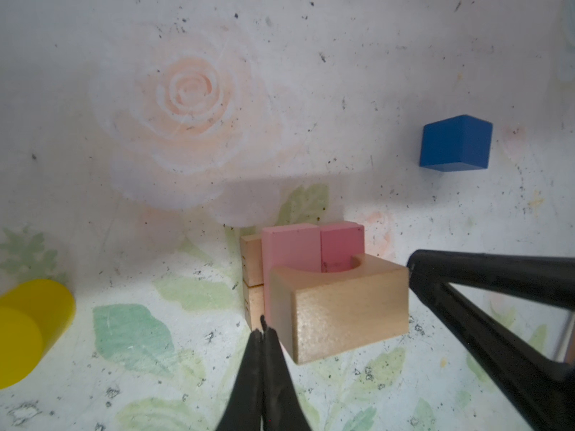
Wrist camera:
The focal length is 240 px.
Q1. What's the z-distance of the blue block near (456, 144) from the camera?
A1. 173 millimeters

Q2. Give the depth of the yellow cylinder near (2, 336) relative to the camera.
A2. 81 millimeters

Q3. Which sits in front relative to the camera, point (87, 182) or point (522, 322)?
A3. Point (87, 182)

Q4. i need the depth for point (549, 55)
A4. 254 millimeters

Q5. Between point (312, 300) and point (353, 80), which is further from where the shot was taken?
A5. Point (353, 80)

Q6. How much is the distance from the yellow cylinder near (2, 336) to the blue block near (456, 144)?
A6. 252 millimeters

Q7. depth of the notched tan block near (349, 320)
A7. 106 millimeters

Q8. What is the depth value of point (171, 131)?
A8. 124 millimeters

